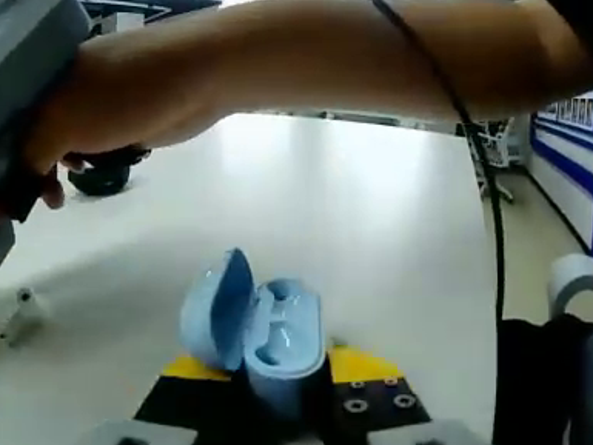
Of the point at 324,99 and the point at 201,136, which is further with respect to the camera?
the point at 201,136

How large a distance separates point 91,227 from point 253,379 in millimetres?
210

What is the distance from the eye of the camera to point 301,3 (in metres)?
0.122

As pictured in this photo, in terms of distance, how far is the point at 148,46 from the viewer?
10.7cm

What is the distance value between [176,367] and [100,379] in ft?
0.149

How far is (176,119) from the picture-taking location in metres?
0.127

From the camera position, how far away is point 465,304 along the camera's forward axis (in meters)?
0.158

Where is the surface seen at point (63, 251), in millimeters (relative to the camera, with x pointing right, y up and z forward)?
(-161, -25, 184)

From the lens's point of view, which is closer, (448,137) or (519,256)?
(448,137)

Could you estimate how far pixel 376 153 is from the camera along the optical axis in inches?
19.66

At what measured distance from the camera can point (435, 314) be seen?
0.498 feet

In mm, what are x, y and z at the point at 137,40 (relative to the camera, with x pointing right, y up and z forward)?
(-65, 73, 106)

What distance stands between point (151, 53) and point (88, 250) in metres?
0.149

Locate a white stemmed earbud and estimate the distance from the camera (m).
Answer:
[20, 316], 0.119 m

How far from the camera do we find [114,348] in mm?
119

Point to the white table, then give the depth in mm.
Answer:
(367, 219), 260 mm

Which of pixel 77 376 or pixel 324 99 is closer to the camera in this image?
pixel 77 376

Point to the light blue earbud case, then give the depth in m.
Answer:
(262, 331), 0.094 m

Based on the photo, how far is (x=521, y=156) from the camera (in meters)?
2.663

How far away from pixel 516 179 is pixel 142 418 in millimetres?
4155
